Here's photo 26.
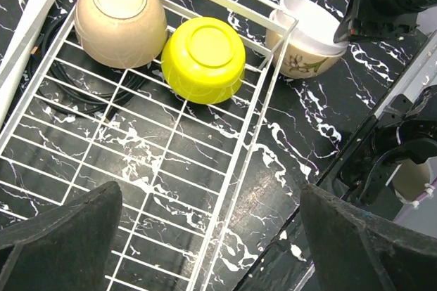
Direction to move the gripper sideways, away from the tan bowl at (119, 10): right.
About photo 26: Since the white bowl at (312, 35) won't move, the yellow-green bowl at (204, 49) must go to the right in the image to meet it.
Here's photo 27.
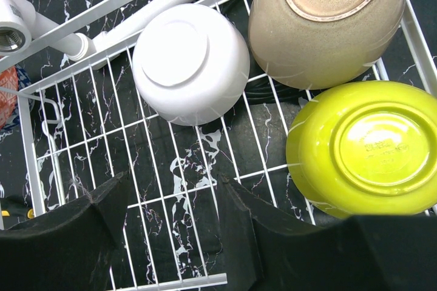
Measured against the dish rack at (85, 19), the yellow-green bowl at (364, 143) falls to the right in the image.
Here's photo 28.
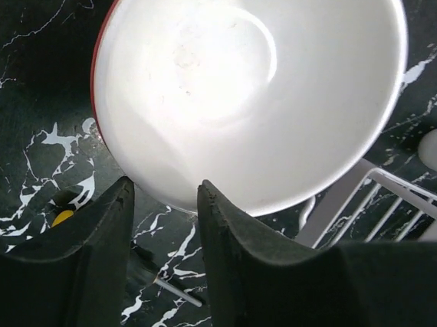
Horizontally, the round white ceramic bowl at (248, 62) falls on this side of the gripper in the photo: right
